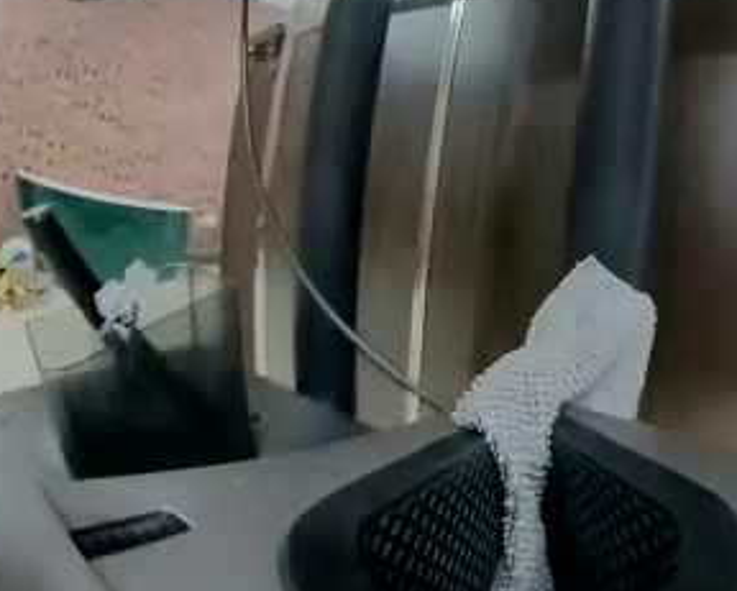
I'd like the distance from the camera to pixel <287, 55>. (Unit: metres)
0.629m.
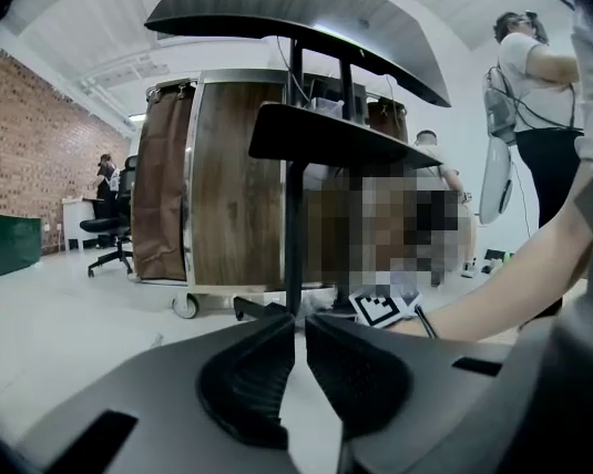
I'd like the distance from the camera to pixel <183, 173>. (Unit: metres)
0.581m.
